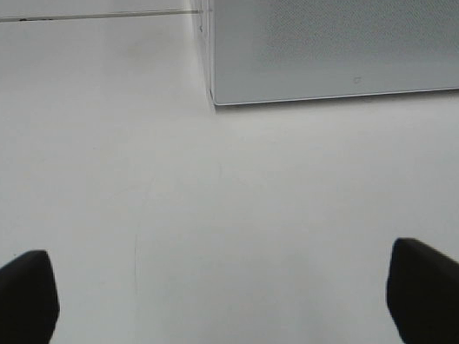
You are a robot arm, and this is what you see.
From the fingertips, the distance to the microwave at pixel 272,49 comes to 410 mm.
